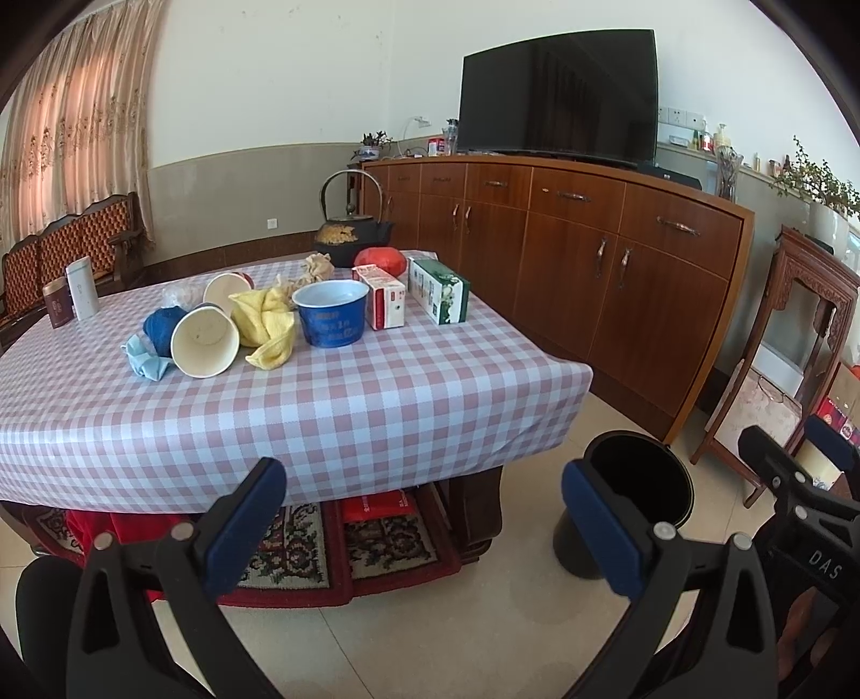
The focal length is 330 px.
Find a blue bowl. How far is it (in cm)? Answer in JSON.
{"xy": [329, 307], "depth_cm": 30.5}
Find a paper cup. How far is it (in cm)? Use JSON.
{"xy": [204, 343], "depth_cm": 28.1}
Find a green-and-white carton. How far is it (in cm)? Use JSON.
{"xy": [437, 287], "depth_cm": 37.4}
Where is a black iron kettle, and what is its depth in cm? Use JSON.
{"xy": [344, 236], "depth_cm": 54.2}
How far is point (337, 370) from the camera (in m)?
0.298
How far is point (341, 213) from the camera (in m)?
2.612
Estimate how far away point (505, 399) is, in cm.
30.8
